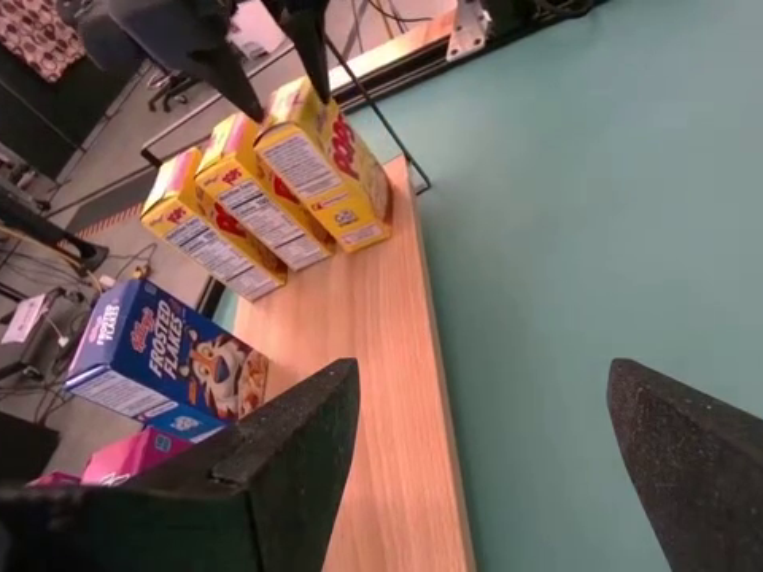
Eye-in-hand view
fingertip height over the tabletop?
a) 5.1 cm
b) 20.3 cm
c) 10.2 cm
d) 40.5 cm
b) 20.3 cm
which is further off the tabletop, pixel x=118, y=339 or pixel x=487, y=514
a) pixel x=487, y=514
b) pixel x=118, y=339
b) pixel x=118, y=339
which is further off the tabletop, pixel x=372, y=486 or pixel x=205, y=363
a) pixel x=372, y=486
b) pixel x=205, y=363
b) pixel x=205, y=363
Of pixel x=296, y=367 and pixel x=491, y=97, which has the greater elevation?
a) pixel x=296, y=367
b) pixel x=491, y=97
a) pixel x=296, y=367
